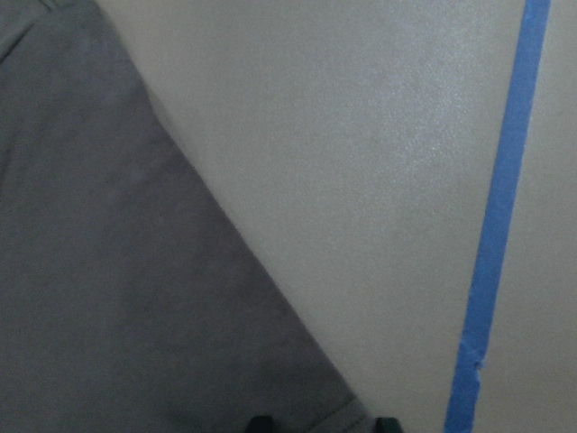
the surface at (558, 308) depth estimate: 15.6 centimetres
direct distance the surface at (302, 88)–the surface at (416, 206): 6.6 centimetres
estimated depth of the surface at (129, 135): 17.0 centimetres
